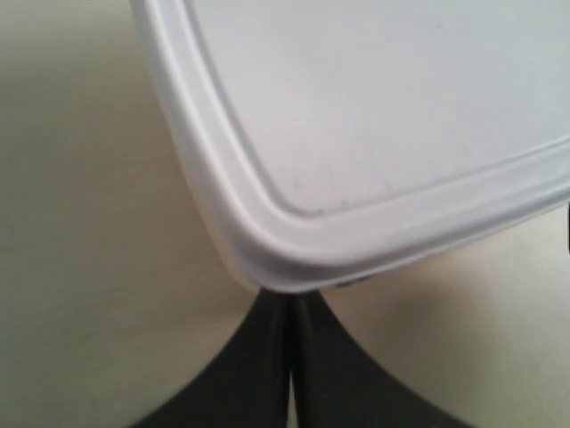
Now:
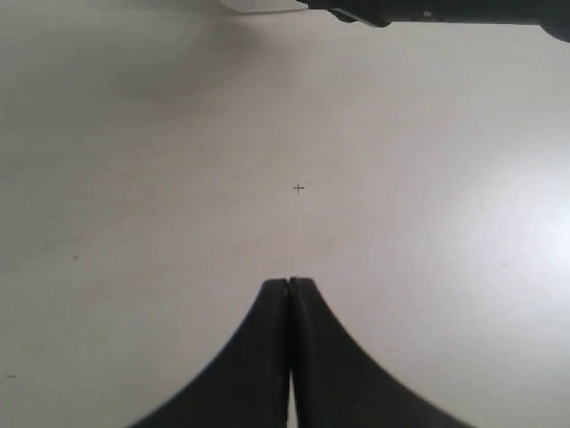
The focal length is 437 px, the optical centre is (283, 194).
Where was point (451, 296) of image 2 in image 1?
out of view
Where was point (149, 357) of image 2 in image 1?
out of view
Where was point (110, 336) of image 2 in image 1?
out of view
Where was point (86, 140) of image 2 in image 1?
out of view
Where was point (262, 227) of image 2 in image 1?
out of view
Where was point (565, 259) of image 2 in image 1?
out of view
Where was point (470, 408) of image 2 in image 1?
out of view
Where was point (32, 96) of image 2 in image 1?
out of view
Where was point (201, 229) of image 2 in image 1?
out of view
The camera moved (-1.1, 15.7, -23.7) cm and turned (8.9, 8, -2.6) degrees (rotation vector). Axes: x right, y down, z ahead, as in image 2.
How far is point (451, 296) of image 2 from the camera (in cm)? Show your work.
In image 1: out of view, so can't triangulate
Depth by eye ≈ 32.3 cm
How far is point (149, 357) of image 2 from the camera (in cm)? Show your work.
In image 1: out of view, so can't triangulate
Depth by eye ≈ 23.8 cm
